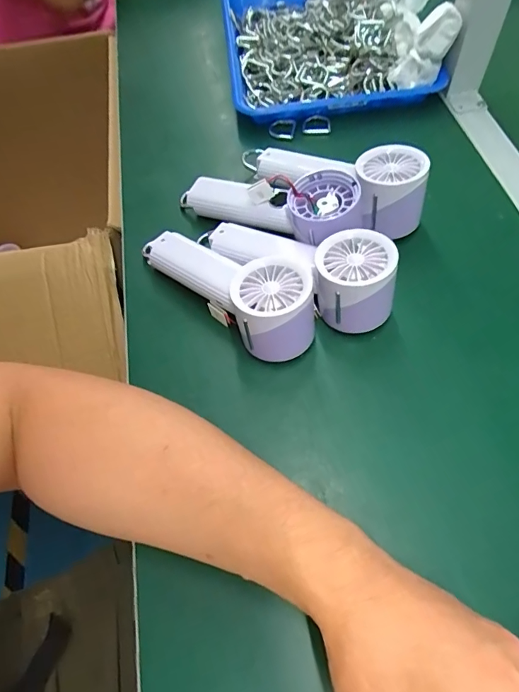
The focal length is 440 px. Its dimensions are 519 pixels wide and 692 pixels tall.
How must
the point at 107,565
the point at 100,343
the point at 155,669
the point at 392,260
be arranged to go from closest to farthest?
the point at 155,669, the point at 392,260, the point at 107,565, the point at 100,343

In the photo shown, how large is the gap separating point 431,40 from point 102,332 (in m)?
0.48

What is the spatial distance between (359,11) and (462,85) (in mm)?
182

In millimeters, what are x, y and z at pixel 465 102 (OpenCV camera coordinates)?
(243, -286, 513)

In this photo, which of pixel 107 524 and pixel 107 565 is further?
pixel 107 565

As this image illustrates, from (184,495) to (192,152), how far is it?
41.8 cm

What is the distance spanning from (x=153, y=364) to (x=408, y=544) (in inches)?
9.97

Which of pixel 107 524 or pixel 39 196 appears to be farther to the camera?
pixel 39 196

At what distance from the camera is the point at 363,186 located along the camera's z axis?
383mm

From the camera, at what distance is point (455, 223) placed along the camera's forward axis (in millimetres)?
427

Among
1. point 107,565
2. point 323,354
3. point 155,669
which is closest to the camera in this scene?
point 155,669

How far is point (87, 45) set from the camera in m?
0.66

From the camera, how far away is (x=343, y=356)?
1.195 feet

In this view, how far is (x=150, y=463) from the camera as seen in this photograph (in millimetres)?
262

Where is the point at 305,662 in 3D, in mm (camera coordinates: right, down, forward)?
(28, 196, 269)

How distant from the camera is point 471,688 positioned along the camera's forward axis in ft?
0.60

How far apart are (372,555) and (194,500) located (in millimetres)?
103

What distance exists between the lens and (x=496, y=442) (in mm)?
319

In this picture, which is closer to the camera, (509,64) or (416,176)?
(416,176)

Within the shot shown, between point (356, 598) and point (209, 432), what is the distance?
125 mm

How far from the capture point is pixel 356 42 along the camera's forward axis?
21.14 inches

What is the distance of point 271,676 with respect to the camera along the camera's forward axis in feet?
0.87

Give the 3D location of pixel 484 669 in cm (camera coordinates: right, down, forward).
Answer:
(9.7, 13.9, 18.7)
